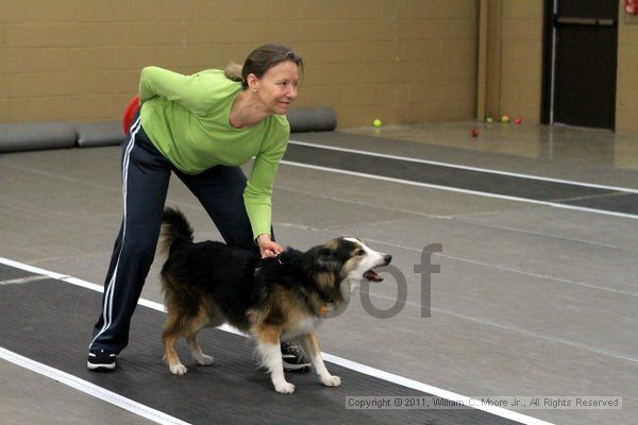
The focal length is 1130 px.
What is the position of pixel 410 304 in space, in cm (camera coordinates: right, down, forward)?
(54, 54, 659)

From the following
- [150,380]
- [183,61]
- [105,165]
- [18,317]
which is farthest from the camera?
[183,61]

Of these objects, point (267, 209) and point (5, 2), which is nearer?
point (267, 209)

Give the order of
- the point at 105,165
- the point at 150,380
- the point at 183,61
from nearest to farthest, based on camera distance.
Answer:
the point at 150,380 < the point at 105,165 < the point at 183,61

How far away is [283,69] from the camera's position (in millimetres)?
4840

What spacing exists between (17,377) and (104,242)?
2.97m

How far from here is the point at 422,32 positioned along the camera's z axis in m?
15.7

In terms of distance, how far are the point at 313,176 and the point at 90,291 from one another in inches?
187

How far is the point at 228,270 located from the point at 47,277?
7.86 ft

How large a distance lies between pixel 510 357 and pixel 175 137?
6.47ft

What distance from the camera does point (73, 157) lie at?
1212cm

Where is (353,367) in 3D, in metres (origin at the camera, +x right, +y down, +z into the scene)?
(0.17, 0.74, 5.41)

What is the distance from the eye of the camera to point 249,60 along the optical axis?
16.2 feet

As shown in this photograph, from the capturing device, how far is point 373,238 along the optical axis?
27.3ft

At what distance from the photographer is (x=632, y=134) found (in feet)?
48.0

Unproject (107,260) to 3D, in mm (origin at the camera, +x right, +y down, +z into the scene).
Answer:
(-1409, 323, 7523)

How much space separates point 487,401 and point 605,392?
57cm

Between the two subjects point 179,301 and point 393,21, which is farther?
point 393,21

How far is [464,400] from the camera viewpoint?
194 inches

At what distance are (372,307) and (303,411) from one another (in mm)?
1791

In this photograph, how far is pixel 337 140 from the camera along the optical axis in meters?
13.9

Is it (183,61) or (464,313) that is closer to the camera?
(464,313)

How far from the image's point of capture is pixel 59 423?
15.1 feet
